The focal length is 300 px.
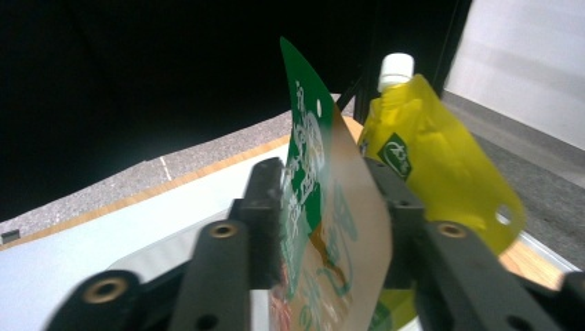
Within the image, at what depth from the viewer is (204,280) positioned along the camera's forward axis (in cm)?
5.6

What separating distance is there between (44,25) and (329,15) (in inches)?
38.04

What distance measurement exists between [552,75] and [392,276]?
161.1 centimetres

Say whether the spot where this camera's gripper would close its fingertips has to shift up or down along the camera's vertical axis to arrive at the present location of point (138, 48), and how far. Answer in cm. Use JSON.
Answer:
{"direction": "up", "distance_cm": 38.7}

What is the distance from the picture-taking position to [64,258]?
1.114 ft

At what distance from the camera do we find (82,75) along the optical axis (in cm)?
93.9

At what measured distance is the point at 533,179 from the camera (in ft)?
4.070

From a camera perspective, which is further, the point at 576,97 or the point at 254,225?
the point at 576,97

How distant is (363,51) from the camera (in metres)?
1.288

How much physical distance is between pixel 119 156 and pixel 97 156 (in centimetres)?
7.4

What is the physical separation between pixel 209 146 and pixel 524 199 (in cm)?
139.6

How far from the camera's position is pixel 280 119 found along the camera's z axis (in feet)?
5.388

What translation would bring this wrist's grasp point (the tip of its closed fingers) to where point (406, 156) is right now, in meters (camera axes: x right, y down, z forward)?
(0.053, -0.011, 0.049)

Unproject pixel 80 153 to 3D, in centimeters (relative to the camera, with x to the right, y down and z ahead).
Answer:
(-76.9, -4.1, 108.4)

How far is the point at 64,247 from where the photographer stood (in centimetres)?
35.1

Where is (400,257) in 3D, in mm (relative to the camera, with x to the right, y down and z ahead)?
(28, 24, 76)

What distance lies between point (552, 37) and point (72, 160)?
189.2cm

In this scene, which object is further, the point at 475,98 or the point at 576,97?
the point at 475,98

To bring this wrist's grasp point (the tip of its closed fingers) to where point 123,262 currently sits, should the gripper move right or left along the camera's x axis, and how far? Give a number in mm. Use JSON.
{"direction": "left", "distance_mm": 138}

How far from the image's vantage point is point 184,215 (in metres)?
0.378

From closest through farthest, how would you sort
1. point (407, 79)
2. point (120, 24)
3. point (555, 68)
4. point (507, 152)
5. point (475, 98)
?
point (407, 79) < point (120, 24) < point (555, 68) < point (507, 152) < point (475, 98)

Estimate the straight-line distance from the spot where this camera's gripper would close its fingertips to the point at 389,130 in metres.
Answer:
0.089

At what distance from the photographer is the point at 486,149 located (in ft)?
4.586

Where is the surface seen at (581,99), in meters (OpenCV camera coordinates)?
(1.151, -0.258, 1.187)

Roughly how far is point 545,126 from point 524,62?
300 mm

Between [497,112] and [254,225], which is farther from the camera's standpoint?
[497,112]

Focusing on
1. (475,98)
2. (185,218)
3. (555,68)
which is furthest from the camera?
(475,98)
